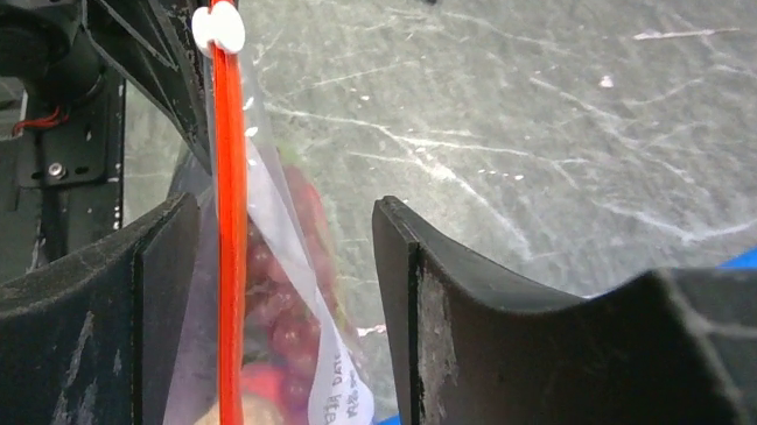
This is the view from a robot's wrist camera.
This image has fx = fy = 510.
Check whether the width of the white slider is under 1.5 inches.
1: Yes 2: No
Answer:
1
